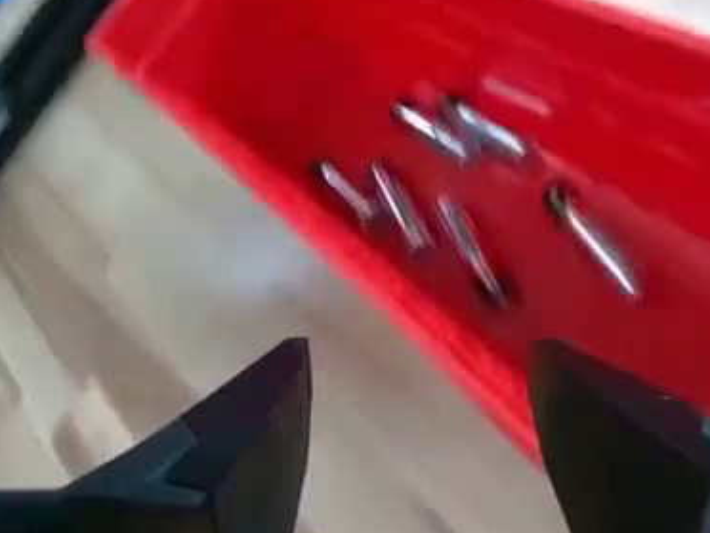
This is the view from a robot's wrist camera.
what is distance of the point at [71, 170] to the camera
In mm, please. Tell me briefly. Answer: Around 448 mm.
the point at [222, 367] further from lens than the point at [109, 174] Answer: No
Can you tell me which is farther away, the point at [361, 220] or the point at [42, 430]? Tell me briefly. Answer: The point at [42, 430] is the more distant one.
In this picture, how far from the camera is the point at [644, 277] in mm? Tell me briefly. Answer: Roughly 227 mm.
